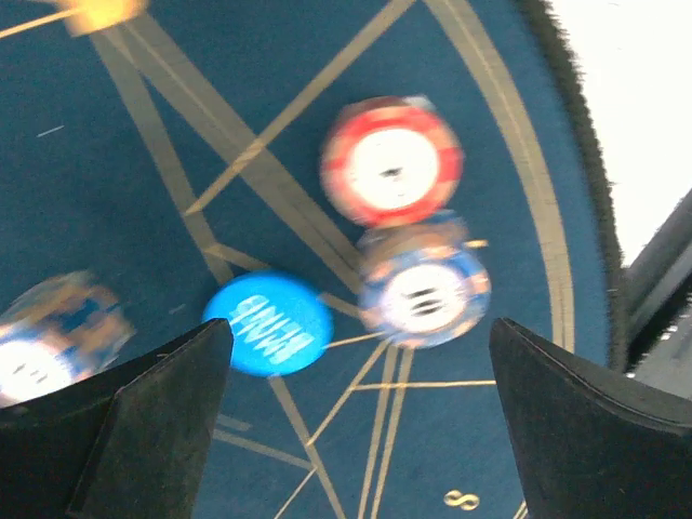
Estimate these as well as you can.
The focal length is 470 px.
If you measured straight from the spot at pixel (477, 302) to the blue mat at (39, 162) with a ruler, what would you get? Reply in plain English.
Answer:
approx 16.0 centimetres
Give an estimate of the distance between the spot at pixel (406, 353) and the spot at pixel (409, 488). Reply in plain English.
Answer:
Just about 8.9 centimetres.
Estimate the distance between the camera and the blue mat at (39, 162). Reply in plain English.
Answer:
The depth is 16.9 centimetres.
